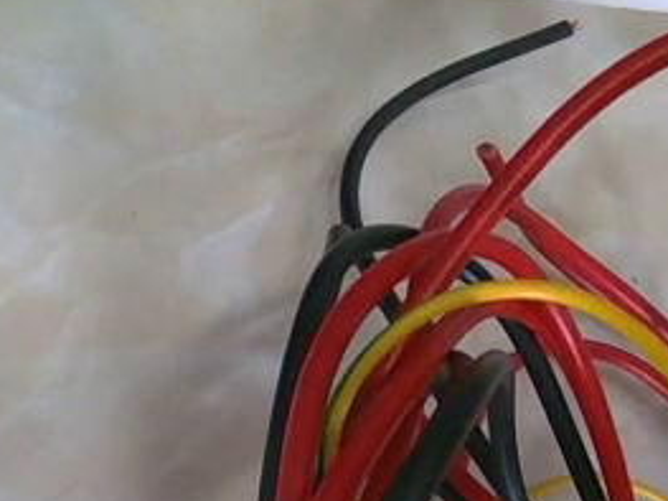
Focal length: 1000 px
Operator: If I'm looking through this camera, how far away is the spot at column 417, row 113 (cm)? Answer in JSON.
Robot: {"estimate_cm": 18.9}
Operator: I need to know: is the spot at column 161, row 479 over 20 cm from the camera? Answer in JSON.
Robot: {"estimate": false}
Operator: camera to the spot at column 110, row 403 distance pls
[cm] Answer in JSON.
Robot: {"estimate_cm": 13.8}
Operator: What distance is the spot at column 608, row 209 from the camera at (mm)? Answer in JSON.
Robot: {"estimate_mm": 206}
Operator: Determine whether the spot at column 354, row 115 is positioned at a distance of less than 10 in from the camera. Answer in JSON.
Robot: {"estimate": true}
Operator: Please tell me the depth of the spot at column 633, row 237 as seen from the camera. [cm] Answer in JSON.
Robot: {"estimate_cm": 20.7}
